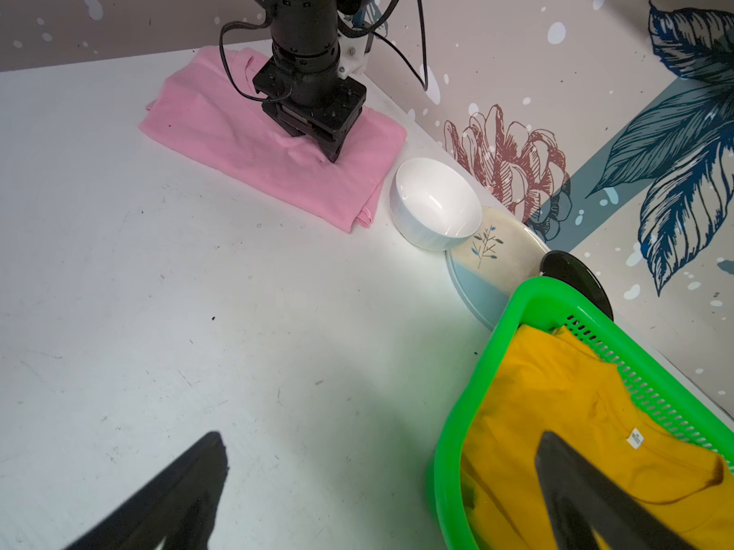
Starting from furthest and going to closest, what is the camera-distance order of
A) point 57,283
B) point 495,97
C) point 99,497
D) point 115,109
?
point 495,97, point 115,109, point 57,283, point 99,497

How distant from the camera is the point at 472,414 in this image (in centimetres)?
21.4

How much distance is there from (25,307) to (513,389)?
41.2cm

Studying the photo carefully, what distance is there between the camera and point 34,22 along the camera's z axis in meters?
0.354

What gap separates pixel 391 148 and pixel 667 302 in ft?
1.626

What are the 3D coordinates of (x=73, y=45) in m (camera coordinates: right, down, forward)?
(-0.358, -0.262, 0.389)

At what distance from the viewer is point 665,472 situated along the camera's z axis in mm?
295

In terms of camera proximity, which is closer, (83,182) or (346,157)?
(83,182)

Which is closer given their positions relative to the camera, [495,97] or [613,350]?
[613,350]

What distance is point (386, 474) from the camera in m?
0.264

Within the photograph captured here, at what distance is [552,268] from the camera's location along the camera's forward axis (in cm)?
38.5

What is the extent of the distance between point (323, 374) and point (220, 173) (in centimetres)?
23.4

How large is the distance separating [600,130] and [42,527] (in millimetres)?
669

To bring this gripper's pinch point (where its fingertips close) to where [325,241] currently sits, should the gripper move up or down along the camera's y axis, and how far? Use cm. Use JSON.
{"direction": "up", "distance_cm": 8.6}

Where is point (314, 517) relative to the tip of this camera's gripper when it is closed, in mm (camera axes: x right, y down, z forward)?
(-43, 119, 138)

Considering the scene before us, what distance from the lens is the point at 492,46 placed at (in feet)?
1.518

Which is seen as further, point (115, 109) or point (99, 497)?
point (115, 109)

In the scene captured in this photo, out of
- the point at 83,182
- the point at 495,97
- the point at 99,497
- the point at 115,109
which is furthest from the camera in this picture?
the point at 495,97

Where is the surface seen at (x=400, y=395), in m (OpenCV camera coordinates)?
(0.034, 0.110, 0.302)

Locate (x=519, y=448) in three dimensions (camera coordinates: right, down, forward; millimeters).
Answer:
(144, 153, 287)

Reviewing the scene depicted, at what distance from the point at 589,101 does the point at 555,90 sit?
0.158ft

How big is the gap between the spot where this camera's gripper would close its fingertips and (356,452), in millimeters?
191

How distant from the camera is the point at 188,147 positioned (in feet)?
1.114

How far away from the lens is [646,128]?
0.403 metres

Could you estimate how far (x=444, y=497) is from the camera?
0.615 feet

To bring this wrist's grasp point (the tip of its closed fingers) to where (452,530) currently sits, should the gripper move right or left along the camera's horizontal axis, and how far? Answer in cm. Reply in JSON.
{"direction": "right", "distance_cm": 4.6}

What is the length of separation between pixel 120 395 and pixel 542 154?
1.936 ft
